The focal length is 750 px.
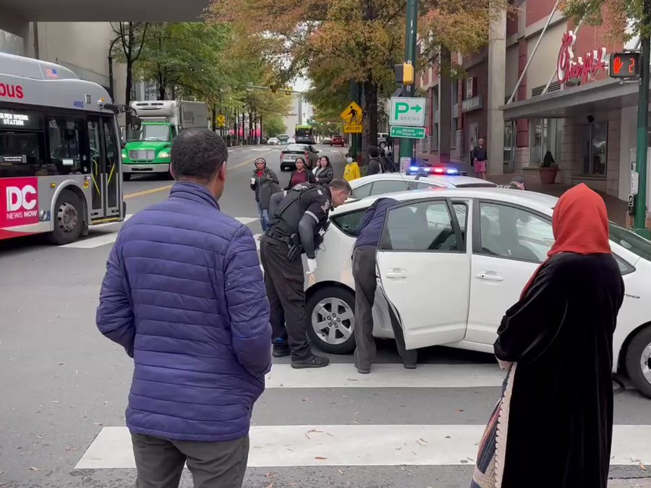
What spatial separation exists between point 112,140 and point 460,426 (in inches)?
473

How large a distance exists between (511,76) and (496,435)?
1260 inches

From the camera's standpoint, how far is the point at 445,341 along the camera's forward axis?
6.02 metres

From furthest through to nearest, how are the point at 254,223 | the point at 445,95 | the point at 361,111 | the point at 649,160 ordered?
the point at 445,95 > the point at 361,111 > the point at 254,223 > the point at 649,160

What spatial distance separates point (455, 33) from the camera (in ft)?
73.7

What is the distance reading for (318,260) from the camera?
6729 mm

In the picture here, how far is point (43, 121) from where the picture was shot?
13.2 metres

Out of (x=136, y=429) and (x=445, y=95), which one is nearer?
(x=136, y=429)

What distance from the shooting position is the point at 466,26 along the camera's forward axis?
2268 cm

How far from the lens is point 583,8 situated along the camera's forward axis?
12.7 m

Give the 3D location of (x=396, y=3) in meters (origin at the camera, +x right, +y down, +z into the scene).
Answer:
(2.20, -7.50, 23.29)

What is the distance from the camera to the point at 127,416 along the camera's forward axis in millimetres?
2711

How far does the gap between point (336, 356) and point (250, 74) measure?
99.7 ft

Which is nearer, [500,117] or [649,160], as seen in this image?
[649,160]

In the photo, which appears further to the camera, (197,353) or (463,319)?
(463,319)

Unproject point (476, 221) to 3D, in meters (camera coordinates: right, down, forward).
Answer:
(1.24, -0.18, 6.11)

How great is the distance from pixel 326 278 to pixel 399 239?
831mm

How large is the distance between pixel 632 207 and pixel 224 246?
11.7 m

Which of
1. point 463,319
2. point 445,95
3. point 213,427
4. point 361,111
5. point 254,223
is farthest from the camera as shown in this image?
point 445,95

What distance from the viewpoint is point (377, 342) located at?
7.31 m

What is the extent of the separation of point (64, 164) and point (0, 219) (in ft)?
6.42

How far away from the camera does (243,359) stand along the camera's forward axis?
261 cm

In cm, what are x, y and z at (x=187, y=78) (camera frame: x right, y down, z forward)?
(-791, -952, 4321)
